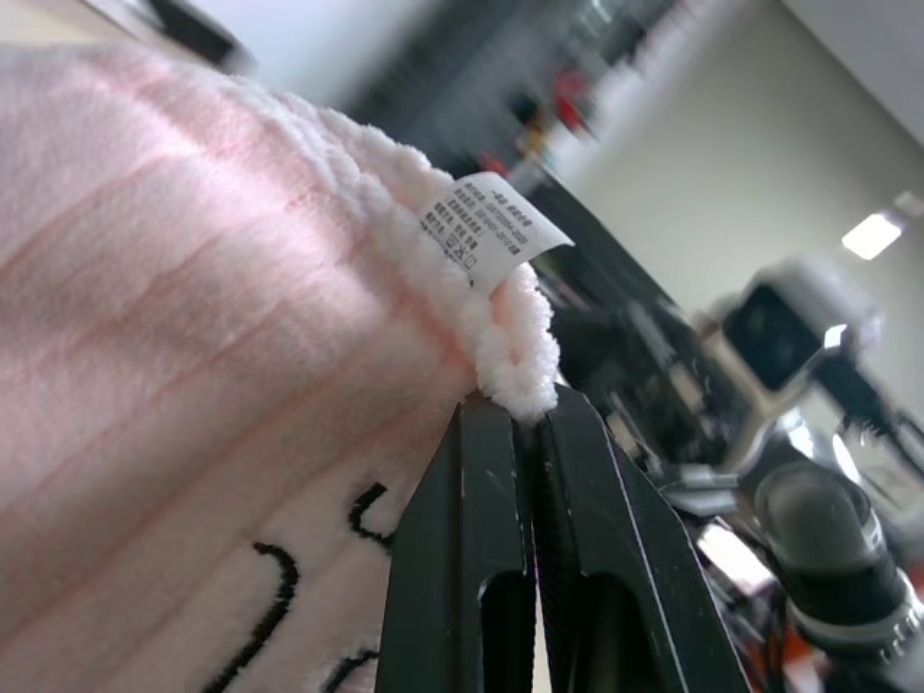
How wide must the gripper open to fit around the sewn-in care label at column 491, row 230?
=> 1.8 cm.
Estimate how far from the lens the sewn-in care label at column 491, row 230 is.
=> 10.2 cm.
